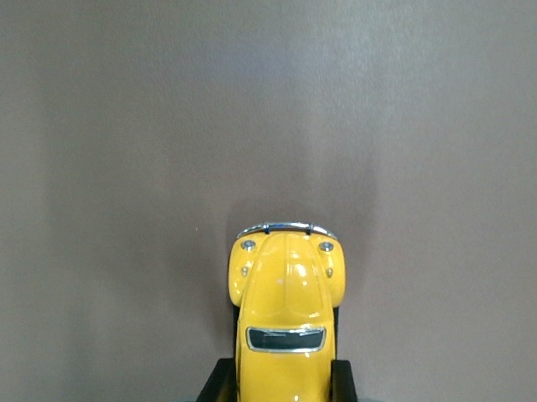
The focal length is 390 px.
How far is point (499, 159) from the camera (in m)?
0.173
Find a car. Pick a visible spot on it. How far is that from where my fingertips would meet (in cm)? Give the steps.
Where the fingertips would meet: pixel (286, 382), depth ≈ 16.4 cm
Car: pixel (287, 275), depth ≈ 14.2 cm
Ahead = object depth − fingertip depth = 14.2 − 16.4 = -2.2 cm
Right of the fingertips ≈ 0.2 cm
Down from the fingertips ≈ -4.7 cm
Total distance = √(ahead² + right² + down²) = √((-2.2)² + 0.2² + (-4.7)²) = 5.2 cm
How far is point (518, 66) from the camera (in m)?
0.168
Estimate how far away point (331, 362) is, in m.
0.148
